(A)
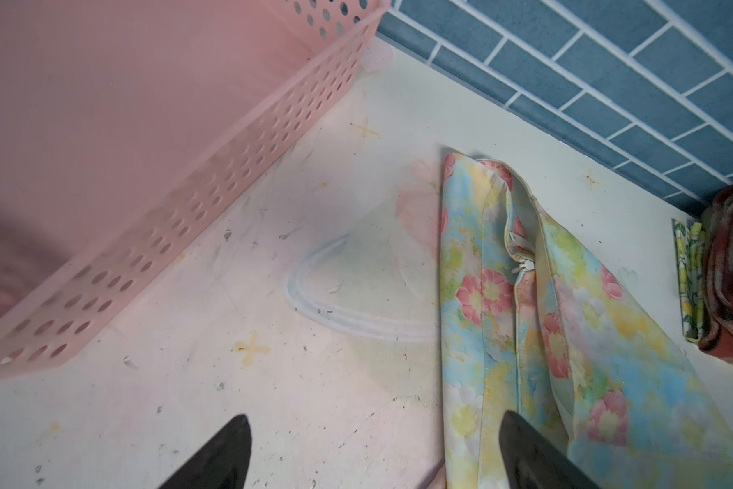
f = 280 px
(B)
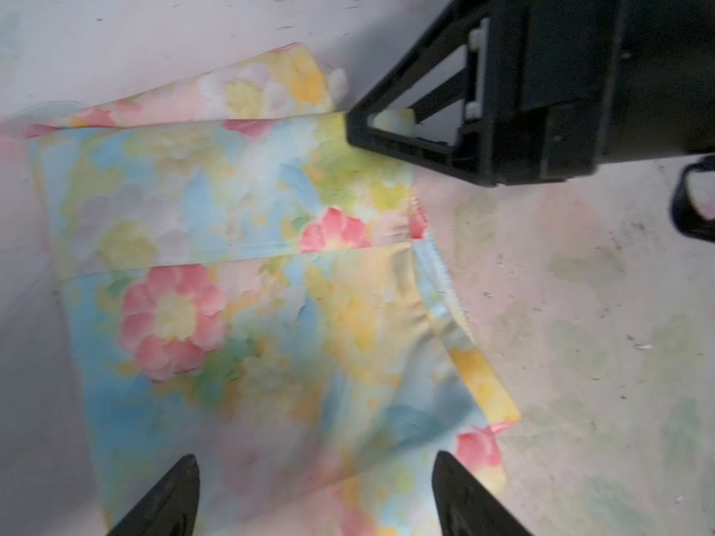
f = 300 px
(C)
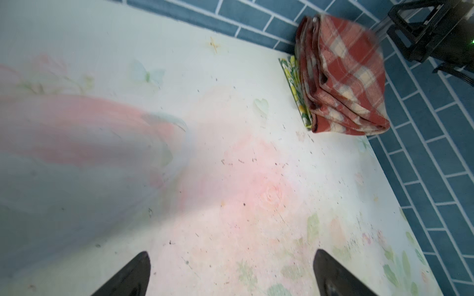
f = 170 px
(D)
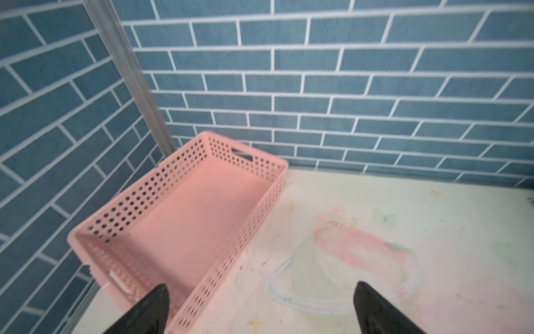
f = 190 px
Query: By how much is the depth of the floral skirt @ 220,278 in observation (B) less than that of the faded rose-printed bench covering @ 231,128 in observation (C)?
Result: 11.0 centimetres
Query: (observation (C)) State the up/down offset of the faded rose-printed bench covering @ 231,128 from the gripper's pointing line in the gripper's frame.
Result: 1.3 centimetres up
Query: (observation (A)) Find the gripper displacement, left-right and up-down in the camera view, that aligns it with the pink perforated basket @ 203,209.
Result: 11.2 centimetres left; 3.4 centimetres up
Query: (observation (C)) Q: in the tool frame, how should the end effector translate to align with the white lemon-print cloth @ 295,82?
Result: 15.6 centimetres right; 6.5 centimetres up
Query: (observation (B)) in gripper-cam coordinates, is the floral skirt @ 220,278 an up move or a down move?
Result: up
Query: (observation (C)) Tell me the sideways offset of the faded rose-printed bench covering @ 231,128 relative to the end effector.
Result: 0.2 centimetres right
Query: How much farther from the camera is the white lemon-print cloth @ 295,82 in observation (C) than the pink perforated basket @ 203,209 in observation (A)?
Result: 20.6 centimetres
